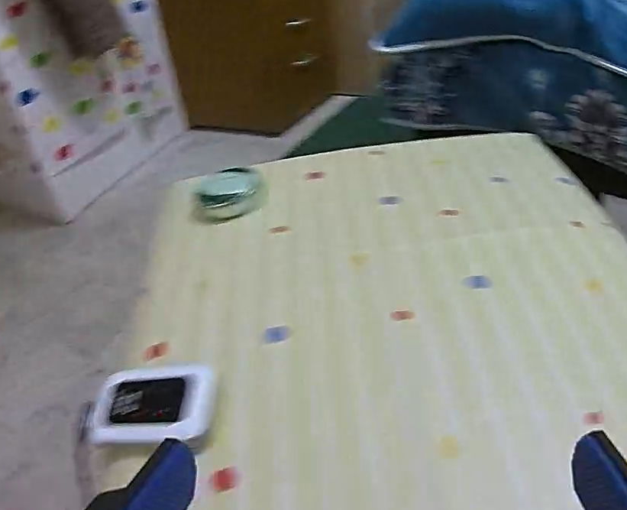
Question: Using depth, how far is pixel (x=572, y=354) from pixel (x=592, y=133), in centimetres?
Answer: Looks like 44.1 centimeters.

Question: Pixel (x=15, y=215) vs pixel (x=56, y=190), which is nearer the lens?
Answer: That would be pixel (x=56, y=190).

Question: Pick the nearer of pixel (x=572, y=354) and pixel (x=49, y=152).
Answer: Pixel (x=572, y=354), by the look of it.

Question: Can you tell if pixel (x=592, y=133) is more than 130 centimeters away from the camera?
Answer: no

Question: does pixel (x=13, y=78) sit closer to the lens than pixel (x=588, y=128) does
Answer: no

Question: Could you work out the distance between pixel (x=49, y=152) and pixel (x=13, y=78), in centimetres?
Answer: Looks like 27.6 centimeters.

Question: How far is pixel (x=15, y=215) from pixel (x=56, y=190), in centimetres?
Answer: roughly 42.2 centimeters

